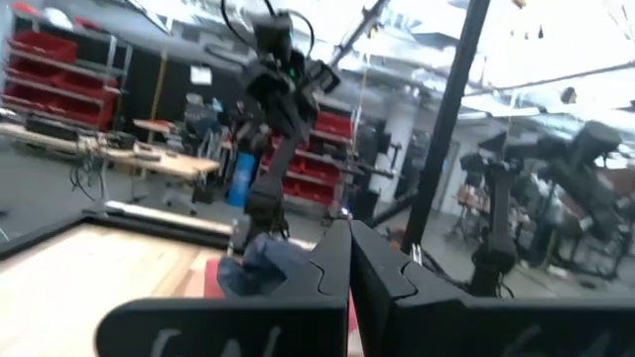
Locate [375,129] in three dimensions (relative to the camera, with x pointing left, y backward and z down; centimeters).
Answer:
(-82.7, -479.9, -77.7)

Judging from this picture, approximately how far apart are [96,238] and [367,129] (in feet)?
14.479

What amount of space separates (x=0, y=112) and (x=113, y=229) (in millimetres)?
2227

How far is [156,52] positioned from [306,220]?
3.230m

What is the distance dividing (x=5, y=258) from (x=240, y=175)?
4.092 m

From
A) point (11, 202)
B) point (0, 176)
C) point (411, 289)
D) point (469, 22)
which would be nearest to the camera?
point (411, 289)

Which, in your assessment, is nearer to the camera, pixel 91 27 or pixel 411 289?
pixel 411 289

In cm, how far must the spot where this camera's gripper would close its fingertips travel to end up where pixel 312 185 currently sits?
483.6

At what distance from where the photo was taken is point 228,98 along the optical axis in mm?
4807

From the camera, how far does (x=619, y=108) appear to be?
371.5 centimetres

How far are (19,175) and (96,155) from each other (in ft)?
7.724

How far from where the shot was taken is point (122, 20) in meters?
4.437

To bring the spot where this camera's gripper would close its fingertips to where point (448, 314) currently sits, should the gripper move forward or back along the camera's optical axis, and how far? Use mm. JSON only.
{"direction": "back", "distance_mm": 68}

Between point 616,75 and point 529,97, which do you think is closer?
point 616,75

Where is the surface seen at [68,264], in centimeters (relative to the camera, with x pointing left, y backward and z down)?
(41.0, -51.9, 13.5)

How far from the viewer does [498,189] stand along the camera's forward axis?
2.736 ft

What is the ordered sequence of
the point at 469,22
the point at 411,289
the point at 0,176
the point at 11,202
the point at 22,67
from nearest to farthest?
1. the point at 411,289
2. the point at 469,22
3. the point at 11,202
4. the point at 0,176
5. the point at 22,67

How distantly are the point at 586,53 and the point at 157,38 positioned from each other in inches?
210.95

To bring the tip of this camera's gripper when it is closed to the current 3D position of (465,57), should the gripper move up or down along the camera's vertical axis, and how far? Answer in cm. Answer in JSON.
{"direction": "up", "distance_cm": 30.3}

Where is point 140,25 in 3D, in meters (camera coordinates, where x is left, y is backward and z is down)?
(2.538, -4.489, -2.207)

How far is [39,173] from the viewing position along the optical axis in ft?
11.478

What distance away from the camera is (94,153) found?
180.7cm

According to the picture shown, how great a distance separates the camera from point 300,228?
13.720 ft

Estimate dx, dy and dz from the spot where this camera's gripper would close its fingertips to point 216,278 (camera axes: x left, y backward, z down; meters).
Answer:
(0.156, -0.343, 0.118)

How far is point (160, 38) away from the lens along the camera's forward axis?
4.557 m

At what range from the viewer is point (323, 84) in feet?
1.641

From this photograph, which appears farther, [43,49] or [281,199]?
[43,49]
